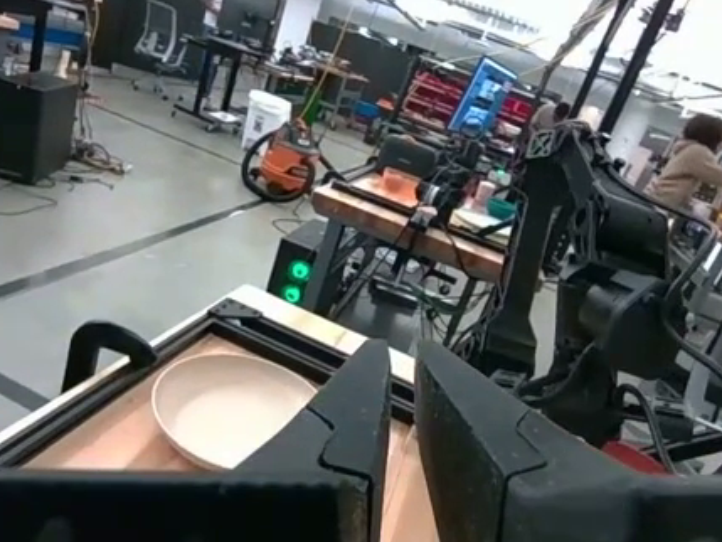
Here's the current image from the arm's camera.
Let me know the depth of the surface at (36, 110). 3.02 meters
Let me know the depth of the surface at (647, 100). 4.85 meters
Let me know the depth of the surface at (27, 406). 1.66 meters
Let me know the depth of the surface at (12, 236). 2.59 meters
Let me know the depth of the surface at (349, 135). 5.61 meters
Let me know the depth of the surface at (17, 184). 3.14 meters
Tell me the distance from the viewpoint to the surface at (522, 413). 0.07 meters
